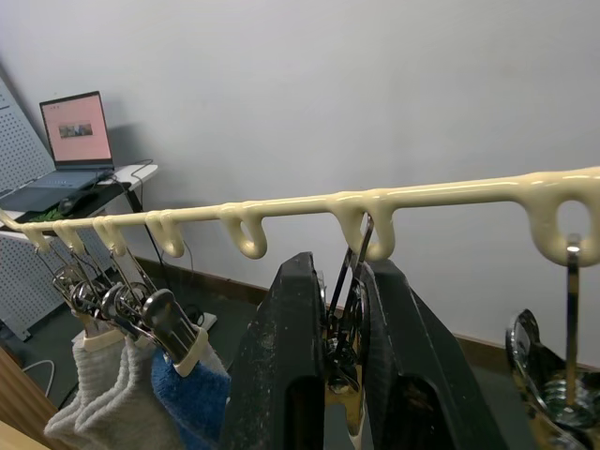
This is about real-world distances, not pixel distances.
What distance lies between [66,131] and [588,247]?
1311 mm

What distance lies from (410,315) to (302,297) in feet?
0.070

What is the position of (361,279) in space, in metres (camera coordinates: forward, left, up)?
(0.085, -0.014, -0.013)

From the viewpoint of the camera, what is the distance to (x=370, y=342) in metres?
0.076

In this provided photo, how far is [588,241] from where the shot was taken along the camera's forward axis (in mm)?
74

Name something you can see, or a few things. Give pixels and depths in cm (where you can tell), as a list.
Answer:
- metal clip [348,324]
- laptop [75,130]: 107.8 cm

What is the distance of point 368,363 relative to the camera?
0.077 meters

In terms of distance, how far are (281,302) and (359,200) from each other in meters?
0.029

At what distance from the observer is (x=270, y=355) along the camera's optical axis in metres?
0.063

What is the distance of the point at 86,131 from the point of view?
1.060 meters

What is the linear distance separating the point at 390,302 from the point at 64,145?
4.319 ft

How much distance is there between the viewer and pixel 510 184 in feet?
0.231

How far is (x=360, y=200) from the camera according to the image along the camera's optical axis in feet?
0.275

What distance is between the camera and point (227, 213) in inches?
3.87

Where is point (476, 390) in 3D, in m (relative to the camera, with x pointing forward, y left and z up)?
(0.062, -0.030, -0.028)
